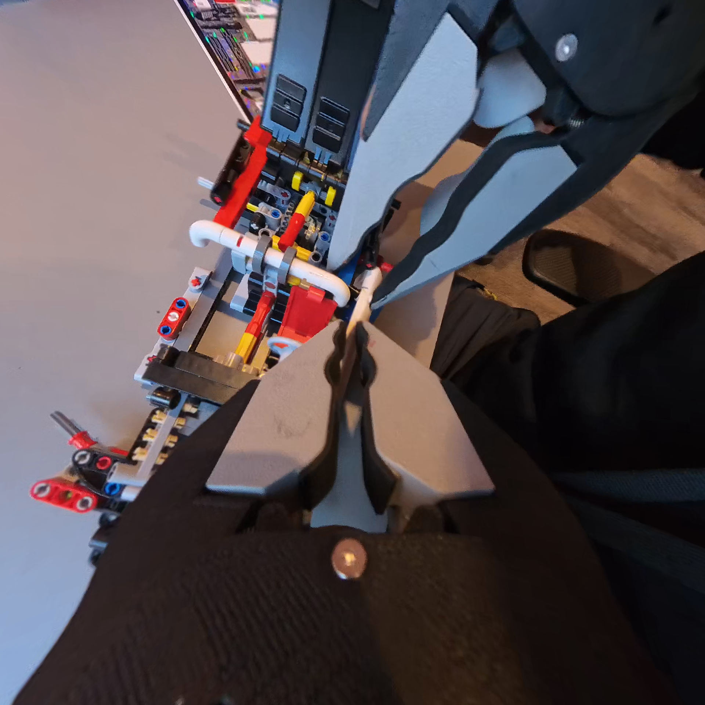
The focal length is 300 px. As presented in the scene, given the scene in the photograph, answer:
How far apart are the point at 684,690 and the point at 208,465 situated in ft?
0.614

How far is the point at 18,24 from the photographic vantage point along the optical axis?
0.190 m

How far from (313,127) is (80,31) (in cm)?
20.3

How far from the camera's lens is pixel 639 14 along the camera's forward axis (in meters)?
0.081

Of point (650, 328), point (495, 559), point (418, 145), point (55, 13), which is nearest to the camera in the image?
point (495, 559)

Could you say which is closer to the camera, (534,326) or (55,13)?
(55,13)

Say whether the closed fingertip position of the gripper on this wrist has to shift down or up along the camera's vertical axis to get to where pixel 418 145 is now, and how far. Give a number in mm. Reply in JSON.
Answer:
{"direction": "up", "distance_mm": 61}

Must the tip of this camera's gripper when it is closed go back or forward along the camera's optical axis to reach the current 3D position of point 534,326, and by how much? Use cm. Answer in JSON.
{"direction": "forward", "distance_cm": 16.4}

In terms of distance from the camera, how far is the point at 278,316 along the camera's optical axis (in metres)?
0.167

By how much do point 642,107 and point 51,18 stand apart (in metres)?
0.344

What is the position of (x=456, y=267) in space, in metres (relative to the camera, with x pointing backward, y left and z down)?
(-0.139, -0.049, -0.040)

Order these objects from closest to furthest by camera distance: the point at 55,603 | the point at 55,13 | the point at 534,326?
the point at 55,603 → the point at 55,13 → the point at 534,326

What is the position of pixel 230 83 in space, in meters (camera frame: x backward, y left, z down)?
(-0.228, 0.095, -0.207)

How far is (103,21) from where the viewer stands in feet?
0.687

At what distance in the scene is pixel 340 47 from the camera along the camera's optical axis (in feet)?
0.422

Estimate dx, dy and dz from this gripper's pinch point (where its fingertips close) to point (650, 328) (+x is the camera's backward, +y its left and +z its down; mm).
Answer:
(-18, -172, 1)

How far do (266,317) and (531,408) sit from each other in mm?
183

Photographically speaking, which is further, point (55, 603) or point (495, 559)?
point (55, 603)

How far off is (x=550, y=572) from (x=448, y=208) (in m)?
0.131

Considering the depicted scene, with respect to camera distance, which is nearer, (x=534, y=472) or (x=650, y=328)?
(x=534, y=472)

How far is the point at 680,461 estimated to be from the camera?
13.6 centimetres

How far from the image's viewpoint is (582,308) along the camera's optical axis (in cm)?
23.5

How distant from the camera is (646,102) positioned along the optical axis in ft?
0.303

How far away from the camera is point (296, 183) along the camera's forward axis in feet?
0.529

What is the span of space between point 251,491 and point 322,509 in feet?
0.409

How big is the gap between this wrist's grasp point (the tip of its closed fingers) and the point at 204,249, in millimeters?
115

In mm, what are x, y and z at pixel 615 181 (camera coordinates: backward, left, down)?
(-1586, -1413, -918)
